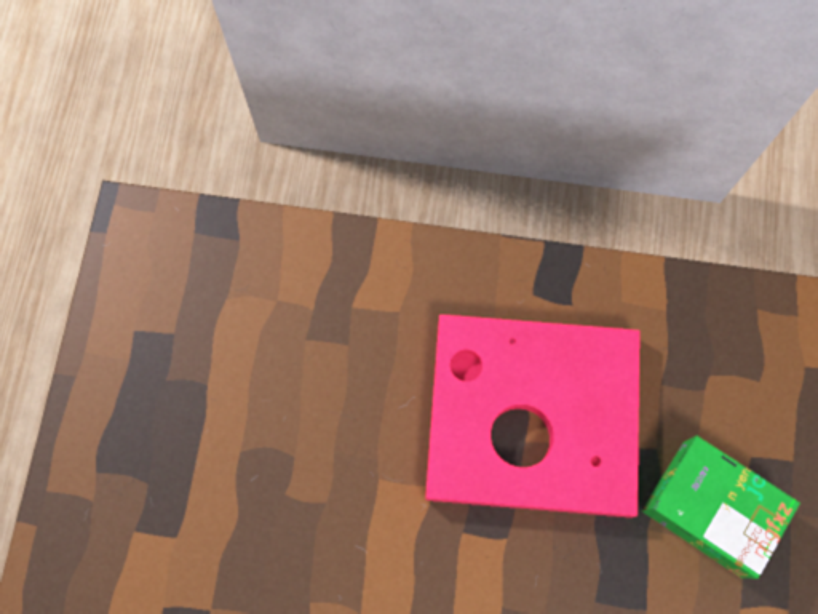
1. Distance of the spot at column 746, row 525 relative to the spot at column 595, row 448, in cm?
about 13.3 centimeters
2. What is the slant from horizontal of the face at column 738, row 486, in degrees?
about 0°
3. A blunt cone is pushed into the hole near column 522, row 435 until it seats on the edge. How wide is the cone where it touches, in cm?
about 5.4 centimeters
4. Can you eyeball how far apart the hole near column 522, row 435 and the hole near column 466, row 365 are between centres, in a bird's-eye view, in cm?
about 7.6 centimeters
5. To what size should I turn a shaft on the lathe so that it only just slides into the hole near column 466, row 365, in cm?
about 2.8 centimeters
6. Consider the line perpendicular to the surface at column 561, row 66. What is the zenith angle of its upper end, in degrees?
about 90°
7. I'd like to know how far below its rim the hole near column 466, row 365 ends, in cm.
about 1.4 centimeters
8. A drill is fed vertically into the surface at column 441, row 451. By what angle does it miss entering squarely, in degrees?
about 0°
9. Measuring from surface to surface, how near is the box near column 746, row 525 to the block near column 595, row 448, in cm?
about 0.9 centimeters
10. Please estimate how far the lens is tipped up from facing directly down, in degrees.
about 16°
